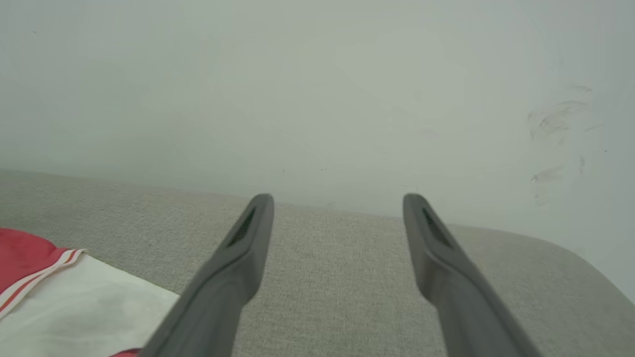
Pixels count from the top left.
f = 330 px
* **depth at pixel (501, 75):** 0.472 m
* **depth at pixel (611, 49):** 0.441 m
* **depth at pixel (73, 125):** 0.585 m
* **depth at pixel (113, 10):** 0.500 m
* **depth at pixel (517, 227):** 0.563 m
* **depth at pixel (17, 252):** 0.250 m
